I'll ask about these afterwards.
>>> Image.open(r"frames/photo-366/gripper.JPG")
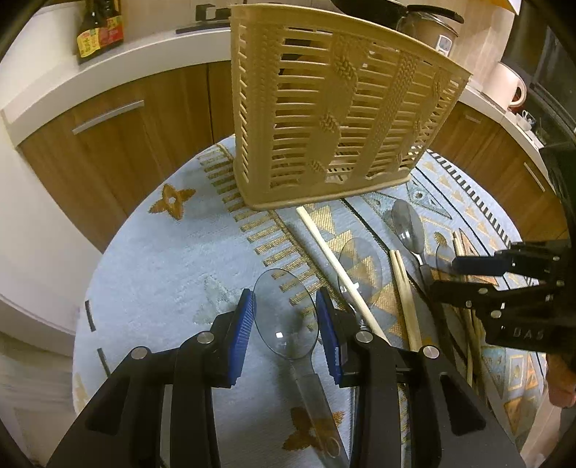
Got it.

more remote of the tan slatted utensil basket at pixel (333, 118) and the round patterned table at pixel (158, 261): The round patterned table
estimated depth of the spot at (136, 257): 146 millimetres
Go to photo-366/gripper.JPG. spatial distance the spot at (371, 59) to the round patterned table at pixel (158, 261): 190 millimetres
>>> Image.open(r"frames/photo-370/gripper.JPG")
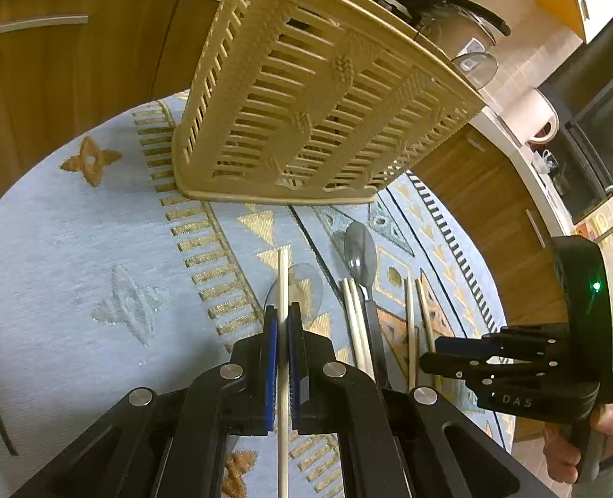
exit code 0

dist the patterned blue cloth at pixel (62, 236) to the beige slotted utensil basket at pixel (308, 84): 156 millimetres
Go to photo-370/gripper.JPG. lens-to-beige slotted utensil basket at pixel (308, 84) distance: 119 millimetres
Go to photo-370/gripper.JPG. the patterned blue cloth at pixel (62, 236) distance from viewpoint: 122 millimetres
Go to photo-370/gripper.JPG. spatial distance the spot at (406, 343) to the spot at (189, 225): 188 millimetres
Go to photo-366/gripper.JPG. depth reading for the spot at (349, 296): 150 millimetres
